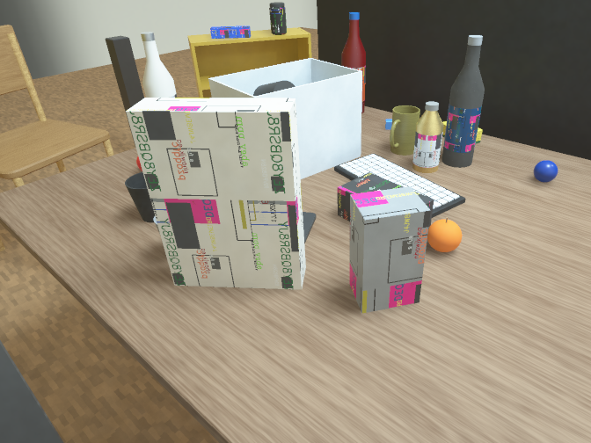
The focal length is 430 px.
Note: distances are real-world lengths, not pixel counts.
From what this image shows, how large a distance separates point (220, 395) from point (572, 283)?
576 millimetres

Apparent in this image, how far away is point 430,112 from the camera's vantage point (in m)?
0.98

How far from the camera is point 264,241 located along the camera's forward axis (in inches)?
26.41

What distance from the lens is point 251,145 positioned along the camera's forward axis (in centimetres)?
58.7

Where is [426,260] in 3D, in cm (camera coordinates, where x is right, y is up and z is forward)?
(23.4, -7.0, 75.6)

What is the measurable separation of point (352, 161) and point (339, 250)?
35.5cm

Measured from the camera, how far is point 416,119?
3.568 ft

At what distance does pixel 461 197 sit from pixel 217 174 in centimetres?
54.7

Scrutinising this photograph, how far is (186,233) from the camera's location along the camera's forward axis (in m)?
0.68

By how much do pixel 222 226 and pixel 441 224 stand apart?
378 millimetres

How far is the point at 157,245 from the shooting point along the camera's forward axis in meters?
0.85

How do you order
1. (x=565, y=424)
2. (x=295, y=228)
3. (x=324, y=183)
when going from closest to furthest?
(x=565, y=424), (x=295, y=228), (x=324, y=183)

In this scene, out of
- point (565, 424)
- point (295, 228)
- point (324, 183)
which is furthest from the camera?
point (324, 183)

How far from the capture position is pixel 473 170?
3.417 ft

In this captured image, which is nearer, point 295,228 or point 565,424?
point 565,424

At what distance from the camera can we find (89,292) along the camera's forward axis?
0.75 metres

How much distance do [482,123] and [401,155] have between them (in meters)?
0.38

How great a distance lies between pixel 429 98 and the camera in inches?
55.68

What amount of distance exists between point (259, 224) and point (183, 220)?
0.377 feet

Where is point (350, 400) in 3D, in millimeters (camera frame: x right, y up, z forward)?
(68, -223, 536)

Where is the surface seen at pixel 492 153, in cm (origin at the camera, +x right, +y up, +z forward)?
(52.3, 18.2, 111.7)

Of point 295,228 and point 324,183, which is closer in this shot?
point 295,228
